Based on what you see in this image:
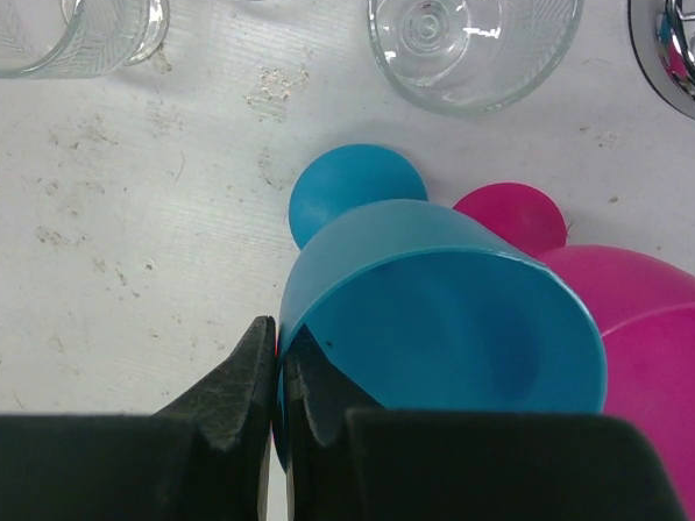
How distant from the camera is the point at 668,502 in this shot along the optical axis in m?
0.033

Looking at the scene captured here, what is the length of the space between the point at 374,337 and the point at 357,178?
127 mm

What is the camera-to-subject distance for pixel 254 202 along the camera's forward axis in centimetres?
30.1

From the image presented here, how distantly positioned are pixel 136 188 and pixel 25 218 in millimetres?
78

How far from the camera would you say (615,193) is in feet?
1.011

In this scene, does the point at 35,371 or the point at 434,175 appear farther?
the point at 35,371

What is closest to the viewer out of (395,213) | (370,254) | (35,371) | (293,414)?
(293,414)

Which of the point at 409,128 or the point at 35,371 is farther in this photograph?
the point at 35,371

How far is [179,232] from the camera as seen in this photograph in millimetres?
306

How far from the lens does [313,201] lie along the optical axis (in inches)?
10.97

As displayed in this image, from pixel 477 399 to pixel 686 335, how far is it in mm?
89

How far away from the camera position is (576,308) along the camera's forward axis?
0.127m

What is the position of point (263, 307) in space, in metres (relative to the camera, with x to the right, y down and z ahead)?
(-0.055, 0.031, 0.326)

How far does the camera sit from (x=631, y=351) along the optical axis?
21.7cm

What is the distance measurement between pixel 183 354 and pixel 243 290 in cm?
6.6

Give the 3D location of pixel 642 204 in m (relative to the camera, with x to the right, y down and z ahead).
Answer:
(0.168, -0.033, 0.311)

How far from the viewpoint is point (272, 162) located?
0.961 feet

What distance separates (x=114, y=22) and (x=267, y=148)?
114mm

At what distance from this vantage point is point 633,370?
0.705 feet

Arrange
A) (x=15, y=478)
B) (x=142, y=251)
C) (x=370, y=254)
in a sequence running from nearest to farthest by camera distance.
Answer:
(x=15, y=478), (x=370, y=254), (x=142, y=251)

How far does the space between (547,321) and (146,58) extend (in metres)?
0.245

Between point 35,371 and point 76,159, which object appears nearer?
point 76,159

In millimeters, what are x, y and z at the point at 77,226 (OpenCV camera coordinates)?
(-171, -22, 302)
